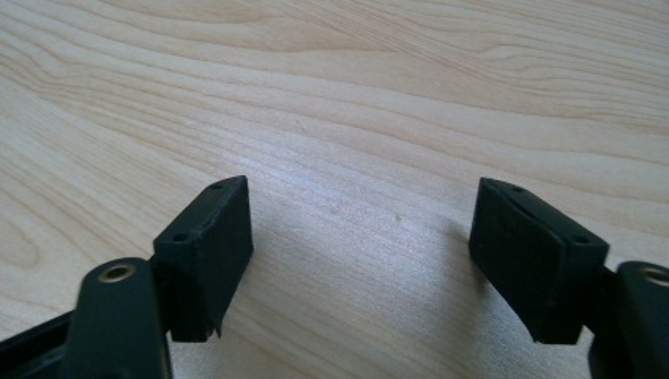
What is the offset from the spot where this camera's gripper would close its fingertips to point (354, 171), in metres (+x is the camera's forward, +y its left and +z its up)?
(0.005, 0.002, 0.013)

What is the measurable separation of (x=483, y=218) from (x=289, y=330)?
0.059 m

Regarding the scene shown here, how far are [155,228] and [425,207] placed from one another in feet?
0.281

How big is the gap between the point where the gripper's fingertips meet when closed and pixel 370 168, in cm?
1.5

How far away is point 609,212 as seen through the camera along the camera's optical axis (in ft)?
0.362

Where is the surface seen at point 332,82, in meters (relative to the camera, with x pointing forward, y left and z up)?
(0.137, 0.001, 0.042)

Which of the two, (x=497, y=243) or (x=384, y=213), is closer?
(x=497, y=243)

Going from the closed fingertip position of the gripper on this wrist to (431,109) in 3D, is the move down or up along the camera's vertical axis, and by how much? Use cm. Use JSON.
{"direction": "up", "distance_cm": 3.7}

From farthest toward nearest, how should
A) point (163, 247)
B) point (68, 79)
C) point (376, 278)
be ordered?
point (68, 79) → point (376, 278) → point (163, 247)

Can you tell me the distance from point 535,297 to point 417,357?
37 millimetres

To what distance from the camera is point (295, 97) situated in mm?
133

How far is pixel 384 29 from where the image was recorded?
0.153 metres

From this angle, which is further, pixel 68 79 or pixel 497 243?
pixel 68 79

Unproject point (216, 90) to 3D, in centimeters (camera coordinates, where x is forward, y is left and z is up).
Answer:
(13.5, 4.6, 3.9)

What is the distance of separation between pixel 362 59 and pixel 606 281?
11.5cm

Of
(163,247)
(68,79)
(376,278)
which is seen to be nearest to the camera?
(163,247)

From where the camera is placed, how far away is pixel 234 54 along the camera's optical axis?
0.145 m

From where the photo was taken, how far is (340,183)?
0.377 ft

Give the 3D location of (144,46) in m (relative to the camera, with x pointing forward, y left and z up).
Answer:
(0.147, 0.082, 0.061)

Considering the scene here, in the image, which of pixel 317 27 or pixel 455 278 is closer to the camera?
pixel 455 278

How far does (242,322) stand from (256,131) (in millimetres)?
66

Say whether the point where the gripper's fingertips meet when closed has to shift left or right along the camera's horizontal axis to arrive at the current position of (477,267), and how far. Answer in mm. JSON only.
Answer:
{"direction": "right", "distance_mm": 34}

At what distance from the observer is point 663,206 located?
0.111 m

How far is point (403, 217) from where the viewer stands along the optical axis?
10.9 centimetres

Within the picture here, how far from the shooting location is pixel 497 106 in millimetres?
131

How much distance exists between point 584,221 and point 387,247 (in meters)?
0.064

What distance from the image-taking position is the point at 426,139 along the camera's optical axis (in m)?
0.124
